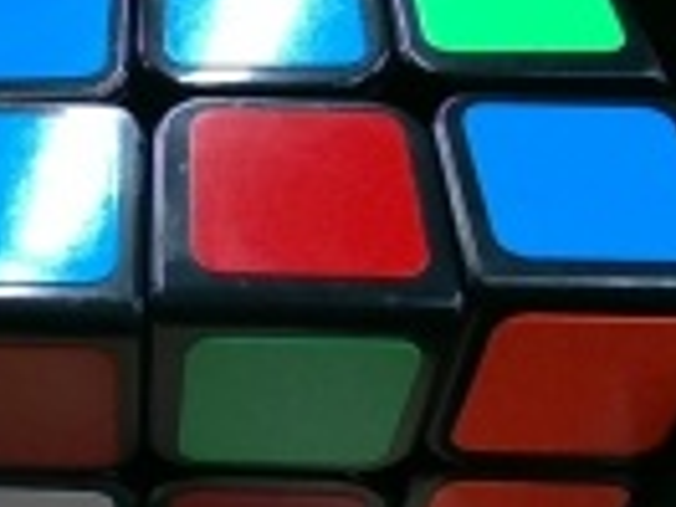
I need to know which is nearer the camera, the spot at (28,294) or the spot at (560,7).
the spot at (28,294)

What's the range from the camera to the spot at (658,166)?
approx. 8.6 cm

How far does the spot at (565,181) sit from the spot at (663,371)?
approx. 1.5 cm

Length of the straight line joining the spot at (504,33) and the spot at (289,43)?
approx. 1.7 cm

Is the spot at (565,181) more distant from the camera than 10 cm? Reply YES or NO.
NO

